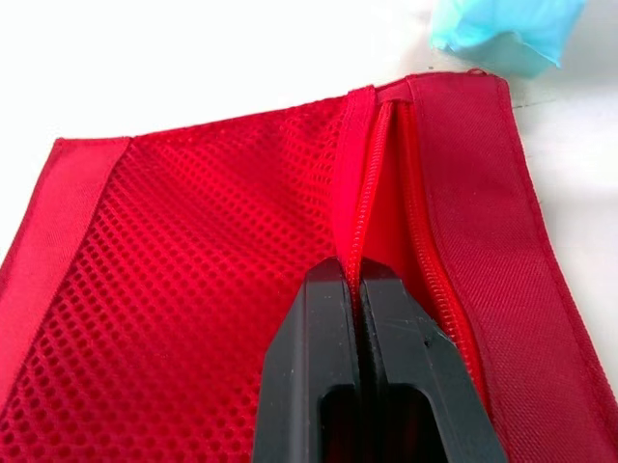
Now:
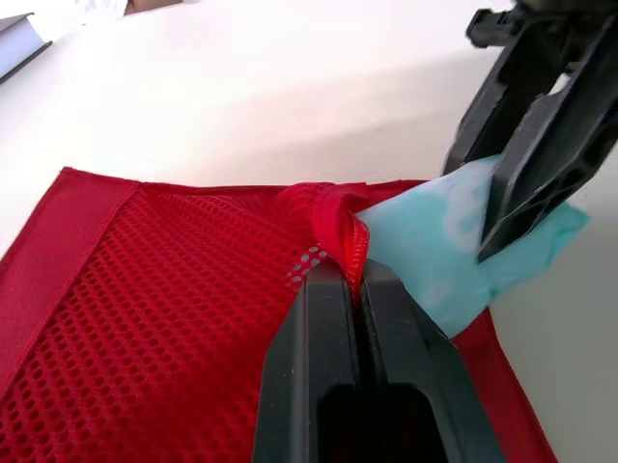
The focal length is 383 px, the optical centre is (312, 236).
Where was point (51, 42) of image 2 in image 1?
out of view
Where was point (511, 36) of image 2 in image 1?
out of view
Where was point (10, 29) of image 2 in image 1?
out of view
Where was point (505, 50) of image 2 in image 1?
out of view
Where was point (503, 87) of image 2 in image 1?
out of view
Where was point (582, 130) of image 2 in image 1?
out of view
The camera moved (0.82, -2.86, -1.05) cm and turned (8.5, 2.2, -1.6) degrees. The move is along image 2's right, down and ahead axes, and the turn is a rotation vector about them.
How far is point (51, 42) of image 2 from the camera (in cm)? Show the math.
Match in image 1: out of view, so can't triangulate
Estimated depth: about 50.6 cm
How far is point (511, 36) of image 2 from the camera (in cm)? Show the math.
Match in image 1: out of view, so can't triangulate
Estimated depth: about 12.3 cm
